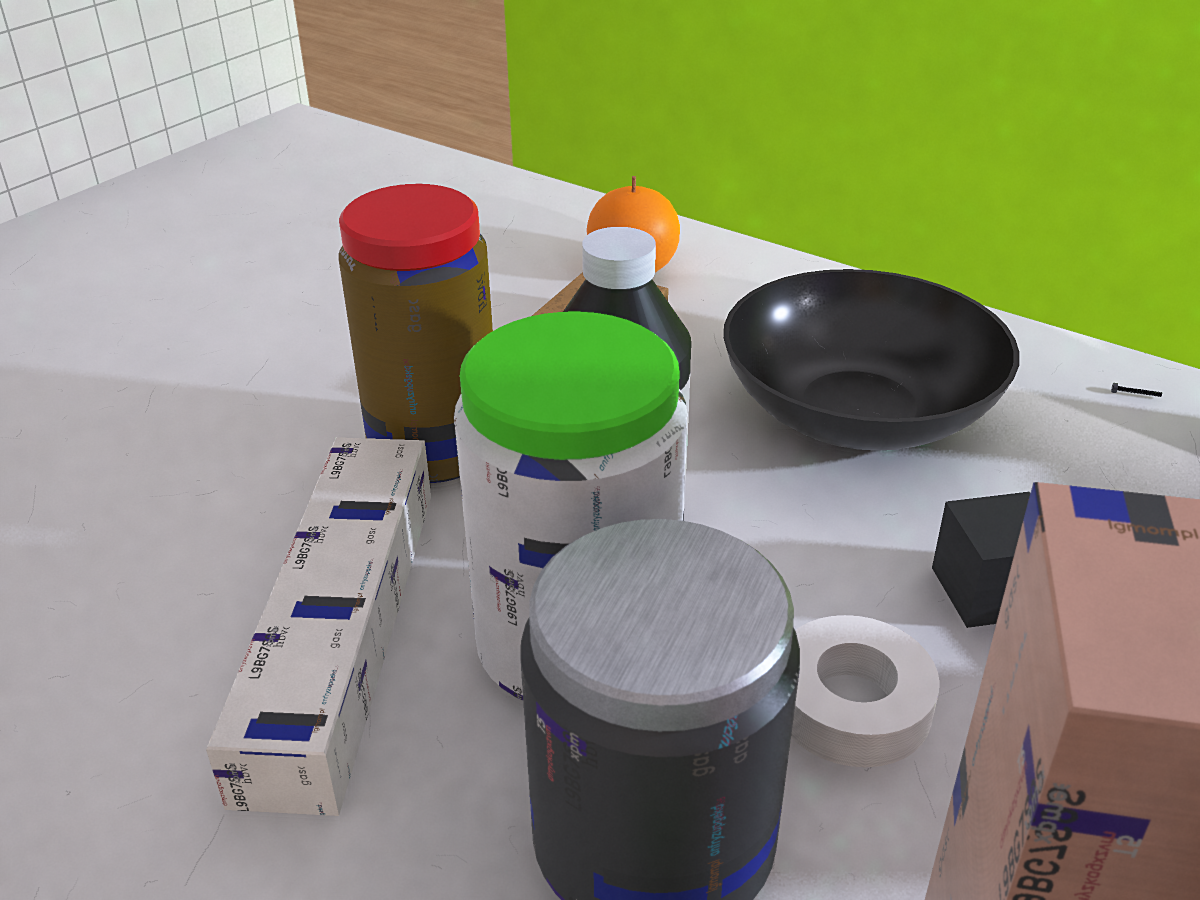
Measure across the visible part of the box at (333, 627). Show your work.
Real size ~ 5.3 cm
Opposite edges: (265, 608), (388, 643)
Apparent size = sqrt((388 - 265)**2 + (643 - 608)**2) = 128 px
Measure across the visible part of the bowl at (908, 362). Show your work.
Real size ~ 14.9 cm
Opposite edges: (727, 351), (1017, 369)
Apparent size = sqrt((1017 - 727)**2 + (369 - 351)**2) = 291 px
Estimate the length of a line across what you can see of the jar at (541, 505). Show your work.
Real size ~ 8.2 cm
Opposite edges: (463, 513), (683, 491)
Apparent size = sqrt((683 - 463)**2 + (513 - 491)**2) = 221 px
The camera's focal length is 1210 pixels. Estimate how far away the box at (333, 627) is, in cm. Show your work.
Depth = focal length * real size / apparent size = 1210 * 5.3 / 128 = 50.1 cm
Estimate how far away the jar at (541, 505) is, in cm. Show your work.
Depth = focal length * real size / apparent size = 1210 * 8.2 / 221 = 44.9 cm
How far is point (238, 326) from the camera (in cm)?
74.1
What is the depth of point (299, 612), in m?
0.488
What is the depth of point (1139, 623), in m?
0.254
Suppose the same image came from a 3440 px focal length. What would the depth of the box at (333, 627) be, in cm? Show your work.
Depth = focal length * real size / apparent size = 3440 * 5.3 / 128 = 142.4 cm
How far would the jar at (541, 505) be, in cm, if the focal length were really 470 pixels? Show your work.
Depth = focal length * real size / apparent size = 470 * 8.2 / 221 = 17.4 cm
